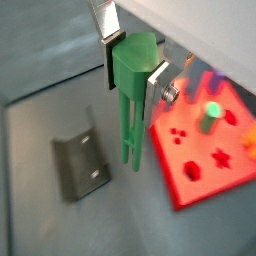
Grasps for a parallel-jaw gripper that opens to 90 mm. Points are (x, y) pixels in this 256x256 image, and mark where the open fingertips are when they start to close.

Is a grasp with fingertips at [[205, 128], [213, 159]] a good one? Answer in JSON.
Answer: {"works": false, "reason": "finger_hits_object"}

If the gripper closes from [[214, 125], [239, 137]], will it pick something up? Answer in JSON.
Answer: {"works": false, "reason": "finger_hits_object"}

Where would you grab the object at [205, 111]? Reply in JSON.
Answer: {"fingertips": [[196, 111], [219, 130]]}

